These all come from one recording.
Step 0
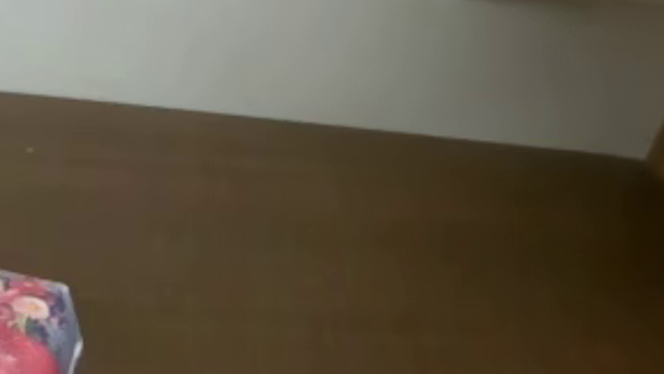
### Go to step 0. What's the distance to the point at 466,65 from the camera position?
0.691 m

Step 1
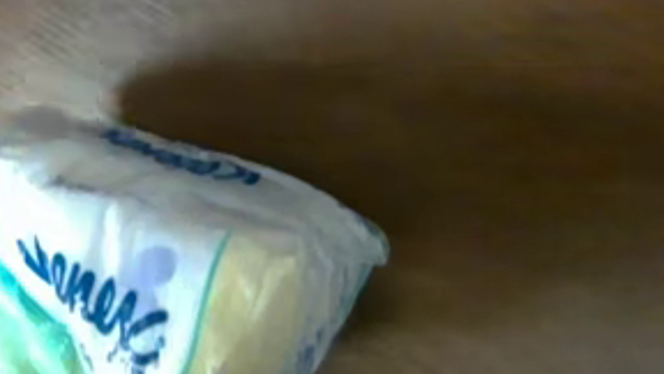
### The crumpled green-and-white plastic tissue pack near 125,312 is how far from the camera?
0.063 m

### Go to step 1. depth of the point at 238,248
0.062 m

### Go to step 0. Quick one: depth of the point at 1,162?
0.479 m

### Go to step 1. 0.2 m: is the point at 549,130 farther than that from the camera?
no

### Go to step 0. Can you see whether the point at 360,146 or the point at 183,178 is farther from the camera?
the point at 360,146

